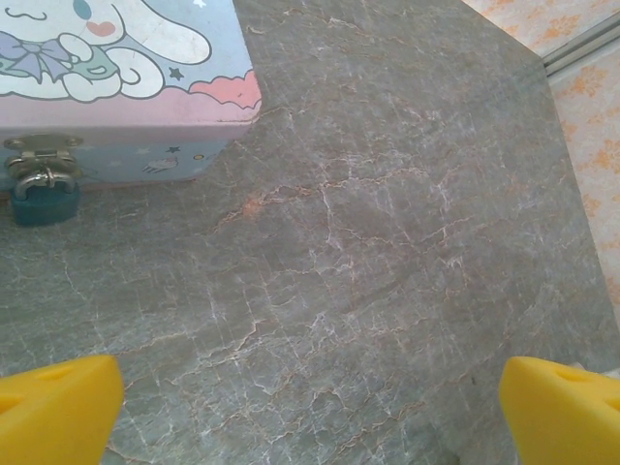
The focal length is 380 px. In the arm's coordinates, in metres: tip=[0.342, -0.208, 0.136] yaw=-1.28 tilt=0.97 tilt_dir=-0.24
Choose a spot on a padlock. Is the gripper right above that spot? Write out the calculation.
Padlock: at (41, 200)
Going straight down, the gripper lands at: (164, 371)
Gap right in the picture ≈ -0.066 m
Gap up in the picture ≈ 0.067 m
Picture right, in the arm's axes = (cos(yaw), sin(yaw)) = (cos(-1.28), sin(-1.28)) = (0.287, -0.958)
Picture up, in the arm's axes = (-sin(yaw), cos(yaw)) = (0.958, 0.287)
Move = gap right × picture right + gap up × picture up = -0.066 × (0.287, -0.958) + 0.067 × (0.958, 0.287) = (0.045, 0.082) m
Target = tip + move = (0.342, -0.208) + (0.045, 0.082) = (0.387, -0.126) m
Length of the move = √(0.045² + 0.082²) = 0.094 m
Lined up (within 0.02 m)? 0.094 ≥ 0.02, so no
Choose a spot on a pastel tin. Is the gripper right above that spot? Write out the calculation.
Pastel tin: at (145, 107)
Going straight down, the gripper lands at: (164, 371)
Gap right in the picture ≈ -0.039 m
Gap up in the picture ≈ 0.093 m
Picture right, in the arm's axes = (cos(yaw), sin(yaw)) = (cos(-1.28), sin(-1.28)) = (0.287, -0.958)
Picture up, in the arm's axes = (-sin(yaw), cos(yaw)) = (0.958, 0.287)
Move = gap right × picture right + gap up × picture up = -0.039 × (0.287, -0.958) + 0.093 × (0.958, 0.287) = (0.078, 0.064) m
Target = tip + move = (0.342, -0.208) + (0.078, 0.064) = (0.420, -0.144) m
Length of the move = √(0.078² + 0.064²) = 0.101 m
Lined up (within 0.02 m)? 0.101 ≥ 0.02, so no
